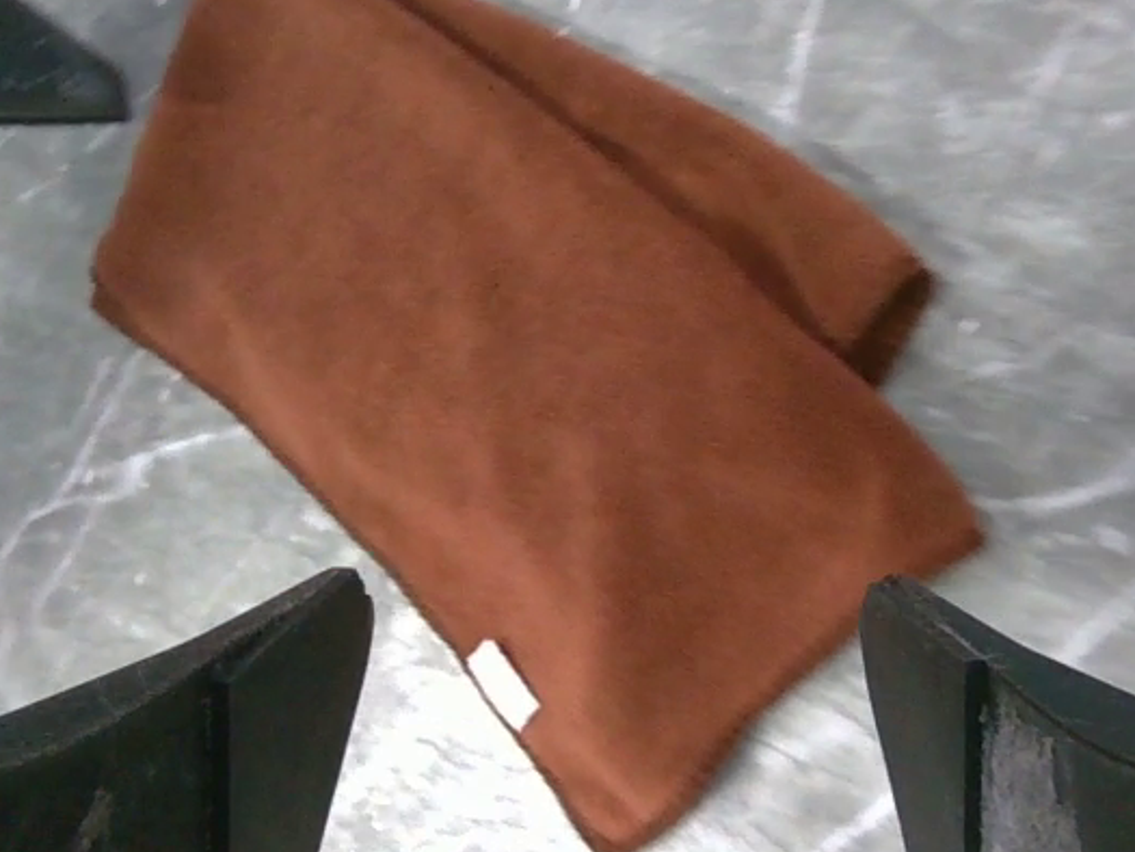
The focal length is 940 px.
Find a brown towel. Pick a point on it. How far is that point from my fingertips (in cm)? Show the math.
Where the fingertips would meet: pixel (614, 596), depth ≈ 14.9 cm
Brown towel: pixel (528, 299), depth ≈ 26.9 cm
Forward = object depth − fingertip depth = 26.9 − 14.9 = 12.0 cm
Right of the fingertips ≈ -2.9 cm
Down from the fingertips ≈ -7.0 cm
Total distance = √(forward² + right² + down²) = √(12.0² + (-2.9)² + (-7.0)²) = 14.2 cm
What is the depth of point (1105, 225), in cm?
22.2
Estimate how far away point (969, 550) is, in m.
0.228
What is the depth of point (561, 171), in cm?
26.7
